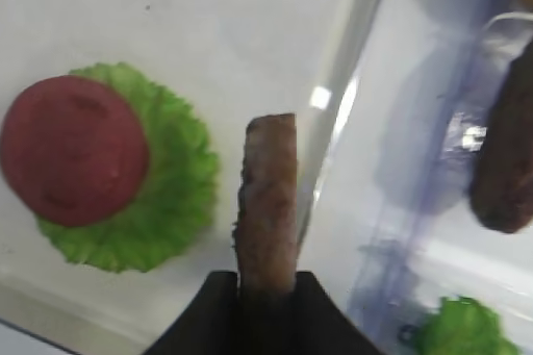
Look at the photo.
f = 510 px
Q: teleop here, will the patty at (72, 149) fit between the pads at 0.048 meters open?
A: No.
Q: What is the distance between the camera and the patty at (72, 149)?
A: 277 millimeters.
